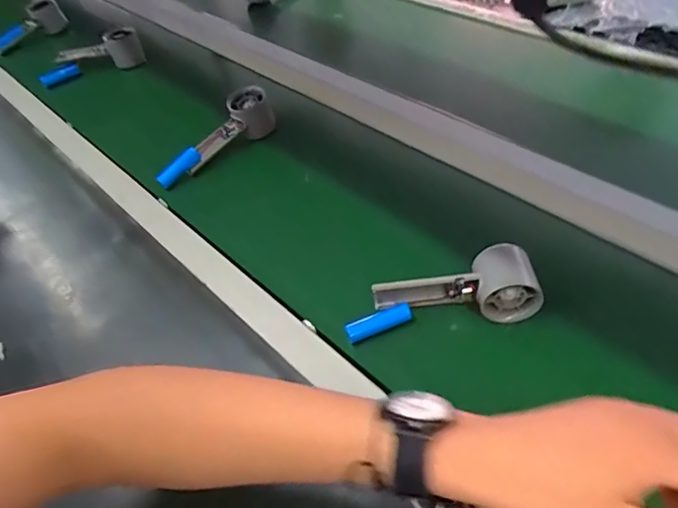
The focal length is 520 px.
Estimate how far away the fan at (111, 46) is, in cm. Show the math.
Opposite edges: (38, 77), (144, 52)
Real span ≈ 19.2 cm
Span in the image = √((144 - 38)² + (77 - 52)²) = 109 px
Distance = focal length × real span / span in the image = 520 × 19.2 / 109 = 91.6 cm
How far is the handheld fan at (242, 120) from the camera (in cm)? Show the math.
Opposite edges: (155, 177), (274, 114)
Real span ≈ 18.9 cm
Span in the image = √((274 - 155)² + (177 - 114)²) = 135 px
Distance = focal length × real span / span in the image = 520 × 18.9 / 135 = 72.8 cm
